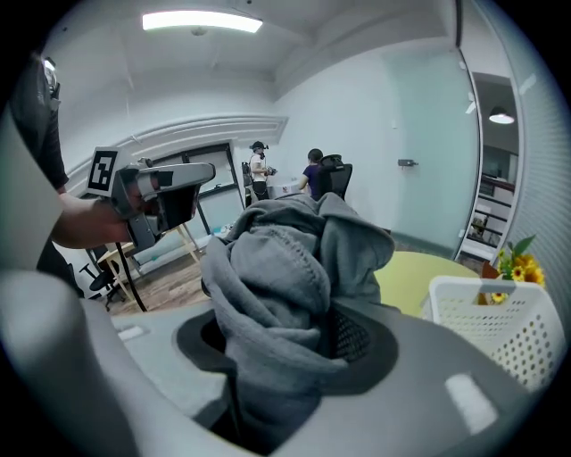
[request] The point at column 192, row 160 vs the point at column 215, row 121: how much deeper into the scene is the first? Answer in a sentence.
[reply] I'd say 0.45 m.
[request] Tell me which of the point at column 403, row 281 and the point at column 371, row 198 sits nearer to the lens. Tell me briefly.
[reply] The point at column 403, row 281, it seems.
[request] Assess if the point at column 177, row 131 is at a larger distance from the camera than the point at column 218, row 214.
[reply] no
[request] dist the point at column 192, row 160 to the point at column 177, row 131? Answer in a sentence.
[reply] My estimate is 0.68 m.
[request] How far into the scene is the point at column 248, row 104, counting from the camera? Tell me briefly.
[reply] About 2.16 m.
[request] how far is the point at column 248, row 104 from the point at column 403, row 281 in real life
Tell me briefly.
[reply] About 3.48 m.
